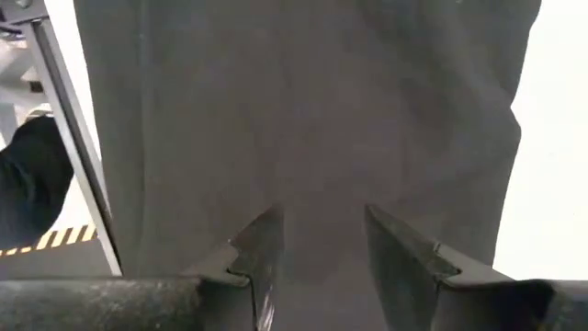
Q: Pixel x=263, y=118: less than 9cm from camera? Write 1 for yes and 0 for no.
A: 0
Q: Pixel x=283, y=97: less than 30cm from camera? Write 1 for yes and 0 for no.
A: 1
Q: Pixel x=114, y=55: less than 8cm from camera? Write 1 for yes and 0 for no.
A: 0
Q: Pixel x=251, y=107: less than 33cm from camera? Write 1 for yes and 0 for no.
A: 1
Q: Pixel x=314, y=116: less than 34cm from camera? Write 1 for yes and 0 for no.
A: 1
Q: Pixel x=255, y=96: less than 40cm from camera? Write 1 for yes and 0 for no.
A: 1
